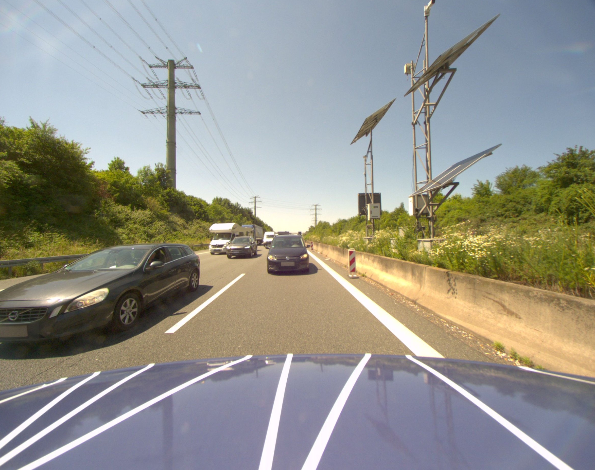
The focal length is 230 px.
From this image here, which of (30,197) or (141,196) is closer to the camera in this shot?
(30,197)

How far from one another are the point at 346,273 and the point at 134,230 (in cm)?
2582

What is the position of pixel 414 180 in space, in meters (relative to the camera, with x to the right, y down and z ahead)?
(3.29, -1.53, 6.66)

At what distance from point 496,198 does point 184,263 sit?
4293 cm

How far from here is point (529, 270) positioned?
363 centimetres

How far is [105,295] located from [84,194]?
974 inches

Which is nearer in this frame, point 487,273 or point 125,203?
point 487,273

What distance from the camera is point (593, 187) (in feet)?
73.4

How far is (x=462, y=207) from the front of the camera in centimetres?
3832

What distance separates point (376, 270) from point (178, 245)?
25.4m

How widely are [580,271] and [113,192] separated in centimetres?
3916

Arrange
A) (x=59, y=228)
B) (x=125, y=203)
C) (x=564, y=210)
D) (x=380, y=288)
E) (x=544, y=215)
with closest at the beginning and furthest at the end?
(x=380, y=288), (x=59, y=228), (x=564, y=210), (x=544, y=215), (x=125, y=203)

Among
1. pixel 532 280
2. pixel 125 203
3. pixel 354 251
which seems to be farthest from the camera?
pixel 125 203

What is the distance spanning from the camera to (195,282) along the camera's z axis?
6671 millimetres

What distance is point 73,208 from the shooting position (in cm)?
2024

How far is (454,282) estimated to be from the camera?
4186 mm

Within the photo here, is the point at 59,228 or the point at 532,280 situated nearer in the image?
the point at 532,280

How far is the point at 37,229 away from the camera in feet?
51.6

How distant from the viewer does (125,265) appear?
5414 millimetres

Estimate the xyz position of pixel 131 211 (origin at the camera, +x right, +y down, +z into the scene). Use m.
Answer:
(-22.36, -3.20, 30.34)

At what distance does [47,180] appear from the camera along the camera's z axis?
1868 cm

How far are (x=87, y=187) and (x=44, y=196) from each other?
4.39 m

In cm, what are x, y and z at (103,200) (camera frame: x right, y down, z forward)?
(-2267, -396, 2630)
